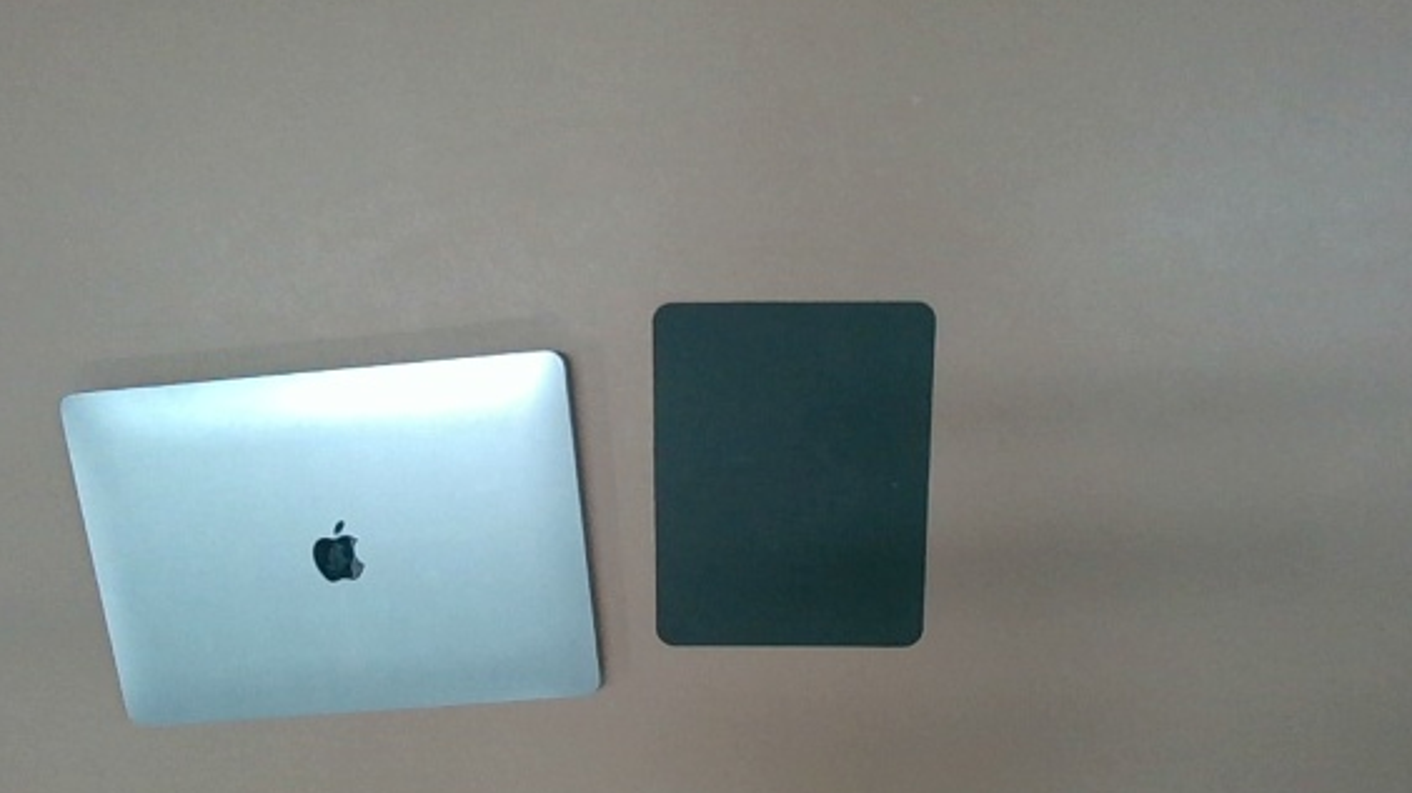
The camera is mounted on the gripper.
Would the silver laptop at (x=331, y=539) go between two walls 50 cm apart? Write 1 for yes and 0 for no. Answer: 1
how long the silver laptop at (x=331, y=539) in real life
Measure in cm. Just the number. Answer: 30.5
